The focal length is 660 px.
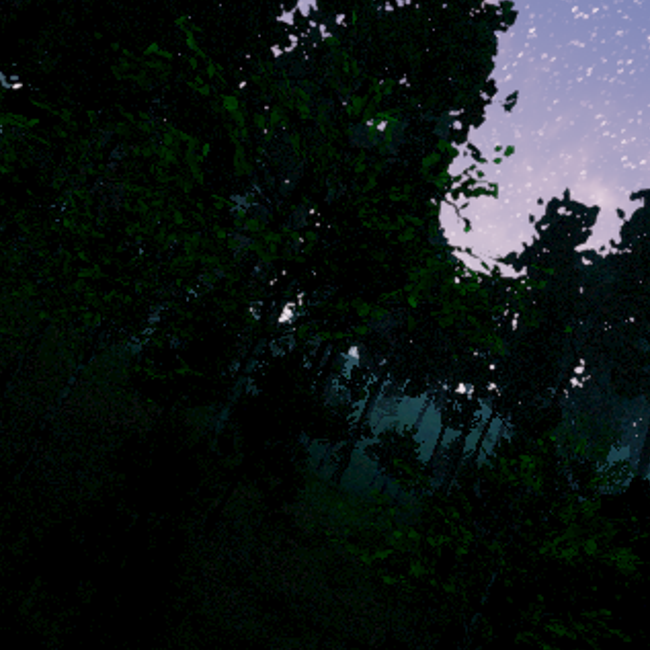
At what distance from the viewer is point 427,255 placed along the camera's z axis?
22.7 metres

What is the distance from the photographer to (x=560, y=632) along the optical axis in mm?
8698

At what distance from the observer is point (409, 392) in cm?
6402

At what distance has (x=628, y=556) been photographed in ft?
24.0

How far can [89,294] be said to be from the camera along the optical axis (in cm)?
1432

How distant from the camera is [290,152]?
232ft

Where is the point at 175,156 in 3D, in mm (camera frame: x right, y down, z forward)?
(-3454, -3995, 15899)

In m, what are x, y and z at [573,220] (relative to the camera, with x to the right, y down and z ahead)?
(26.75, -11.27, 67.93)

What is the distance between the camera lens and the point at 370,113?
19.1m

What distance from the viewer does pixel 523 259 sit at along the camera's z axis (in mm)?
68457

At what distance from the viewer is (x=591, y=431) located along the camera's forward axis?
71429 millimetres
